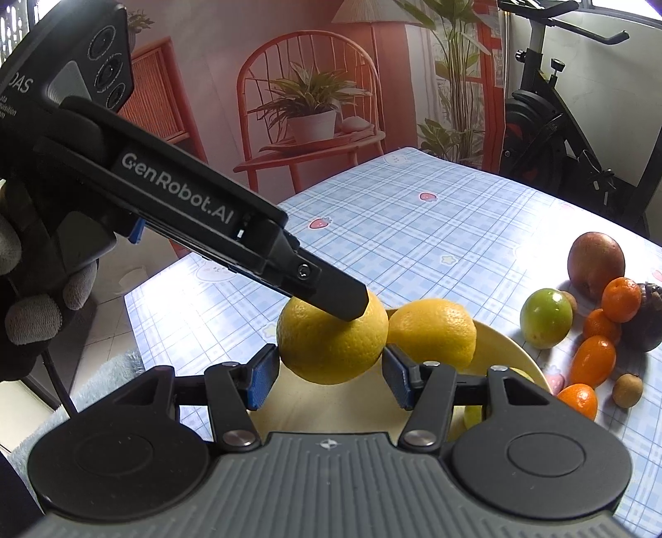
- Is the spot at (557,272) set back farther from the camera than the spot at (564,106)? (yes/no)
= no
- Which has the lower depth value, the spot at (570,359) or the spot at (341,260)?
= spot at (570,359)
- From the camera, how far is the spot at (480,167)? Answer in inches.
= 38.9
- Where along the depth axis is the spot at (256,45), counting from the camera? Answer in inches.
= 24.6
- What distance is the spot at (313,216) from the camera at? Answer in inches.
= 16.4
